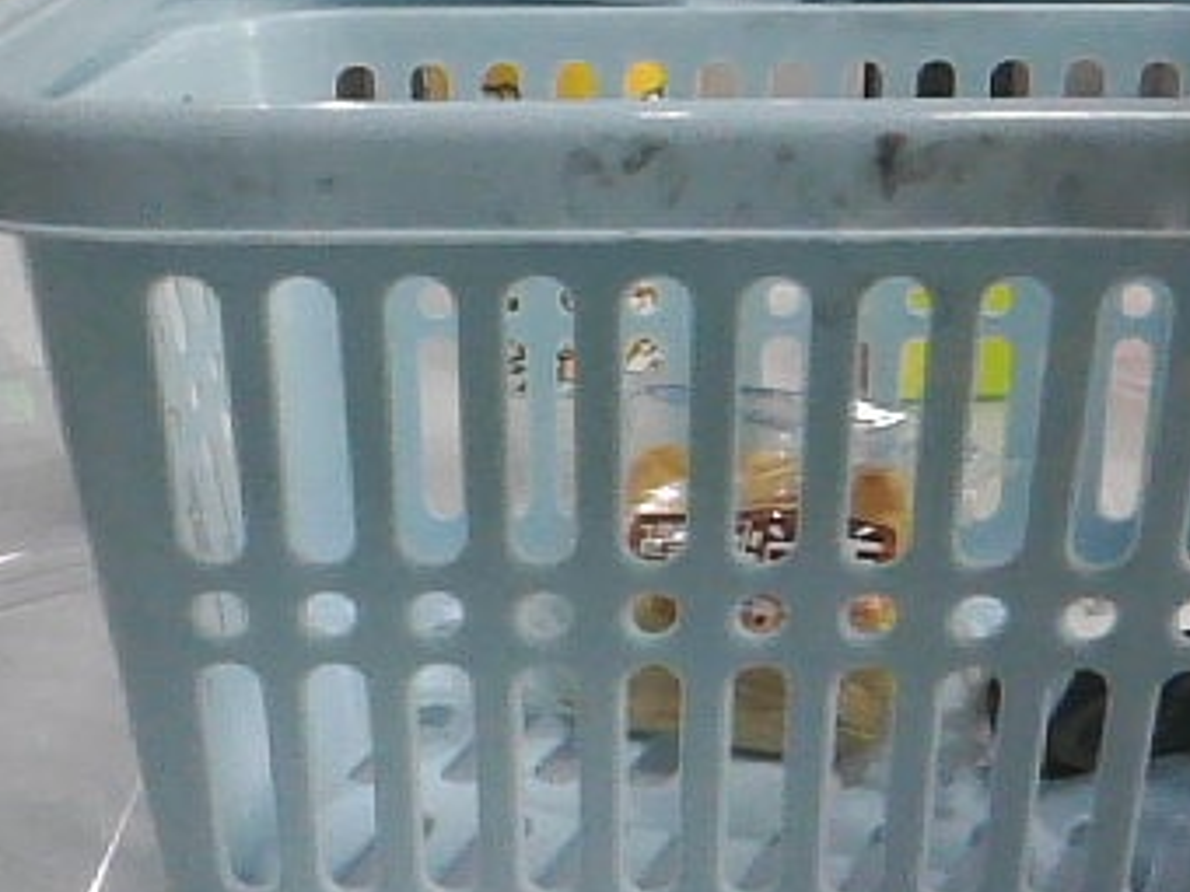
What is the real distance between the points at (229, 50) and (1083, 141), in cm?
26.1
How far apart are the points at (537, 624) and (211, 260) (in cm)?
8.4
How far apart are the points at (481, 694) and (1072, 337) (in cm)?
12.0
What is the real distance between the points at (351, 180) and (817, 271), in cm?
7.4
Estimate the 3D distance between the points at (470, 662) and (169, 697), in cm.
5.7
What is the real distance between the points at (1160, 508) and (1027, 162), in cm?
7.5
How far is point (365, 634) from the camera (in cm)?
30.5
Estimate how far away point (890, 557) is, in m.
0.295
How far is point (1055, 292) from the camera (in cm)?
27.2
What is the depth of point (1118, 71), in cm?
45.0
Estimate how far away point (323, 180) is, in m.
0.248
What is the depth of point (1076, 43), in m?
0.448
